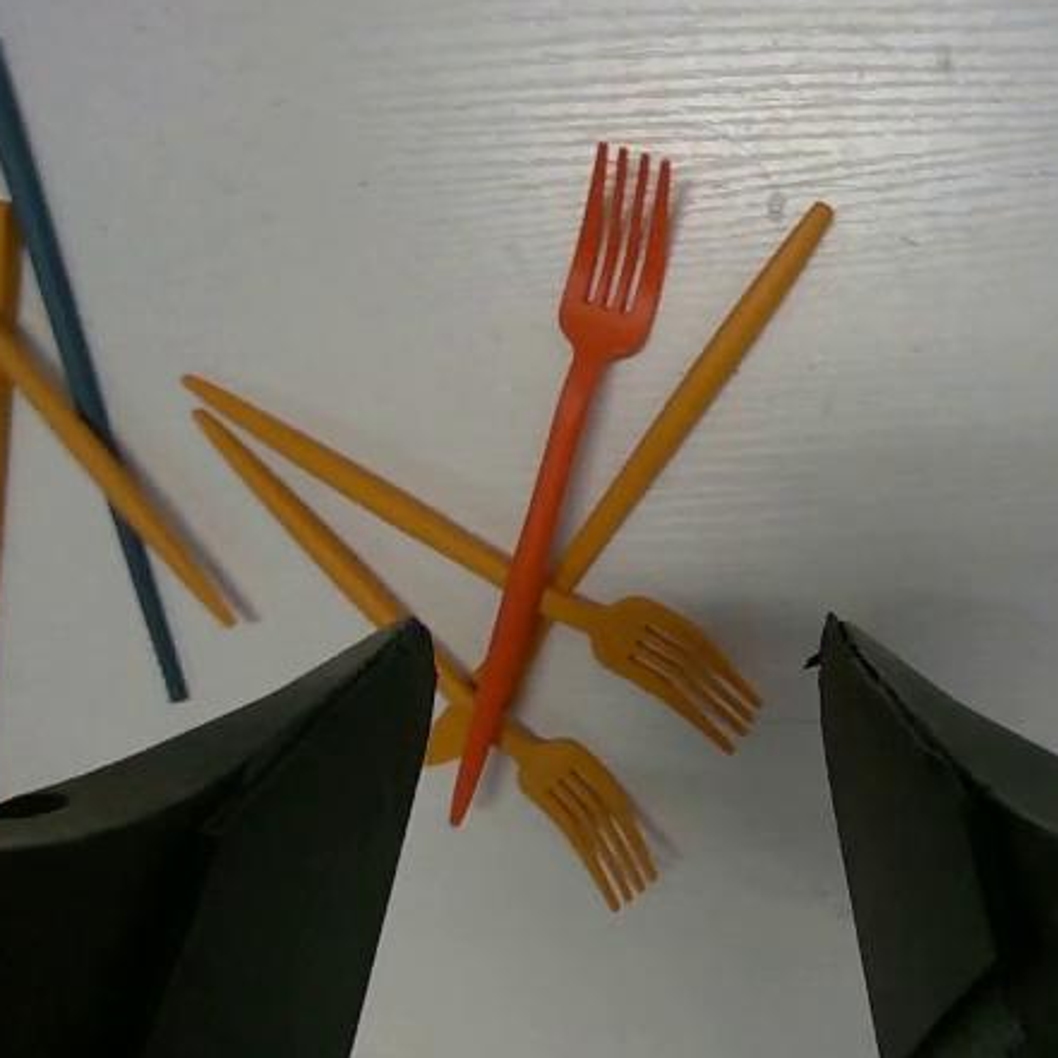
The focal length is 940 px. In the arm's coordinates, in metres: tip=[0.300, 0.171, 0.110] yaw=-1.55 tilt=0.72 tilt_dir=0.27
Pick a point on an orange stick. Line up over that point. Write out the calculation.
Orange stick: pixel (699, 385)
Where the gripper would land: (717, 536)
Gap right in the picture ~ -0.005 m
Gap up in the picture ~ 0.038 m
Picture right, in the arm's axes = (cos(yaw), sin(yaw)) = (cos(-1.55), sin(-1.55)) = (0.021, -1.000)
Picture up, in the arm's axes = (-sin(yaw), cos(yaw)) = (1.000, 0.021)
Move = gap right * picture right + gap up * picture up = -0.005 * (0.021, -1.000) + 0.038 * (1.000, 0.021) = (0.038, 0.006) m
Goal = tip + move = (0.300, 0.171) + (0.038, 0.006) = (0.338, 0.177) m
Distance to move = sqrt(0.038**2 + 0.006**2) = 0.038 m
Lined up to begin with (within 0.02 m)? 0.038 >= 0.02, so no
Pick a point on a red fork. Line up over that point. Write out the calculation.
Red fork: pixel (569, 454)
Where the gripper would land: (717, 536)
Gap right in the picture ~ -0.036 m
Gap up in the picture ~ 0.022 m
Picture right, in the arm's axes = (cos(yaw), sin(yaw)) = (cos(-1.55), sin(-1.55)) = (0.021, -1.000)
Picture up, in the arm's axes = (-sin(yaw), cos(yaw)) = (1.000, 0.021)
Move = gap right * picture right + gap up * picture up = -0.036 * (0.021, -1.000) + 0.022 * (1.000, 0.021) = (0.021, 0.036) m
Goal = tip + move = (0.300, 0.171) + (0.021, 0.036) = (0.321, 0.207) m
Distance to move = sqrt(0.021**2 + 0.036**2) = 0.042 m
Lined up to begin with (within 0.02 m)? 0.042 >= 0.02, so no
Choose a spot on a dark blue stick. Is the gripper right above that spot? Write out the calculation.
Dark blue stick: pixel (63, 332)
Where the gripper would land: (717, 536)
Gap right in the picture ~ -0.181 m
Gap up in the picture ~ 0.051 m
Picture right, in the arm's axes = (cos(yaw), sin(yaw)) = (cos(-1.55), sin(-1.55)) = (0.021, -1.000)
Picture up, in the arm's axes = (-sin(yaw), cos(yaw)) = (1.000, 0.021)
Move = gap right * picture right + gap up * picture up = -0.181 * (0.021, -1.000) + 0.051 * (1.000, 0.021) = (0.047, 0.182) m
Goal = tip + move = (0.300, 0.171) + (0.047, 0.182) = (0.347, 0.353) m
Distance to move = sqrt(0.047**2 + 0.182**2) = 0.188 m
Lined up (within 0.02 m)? 0.188 >= 0.02, so no
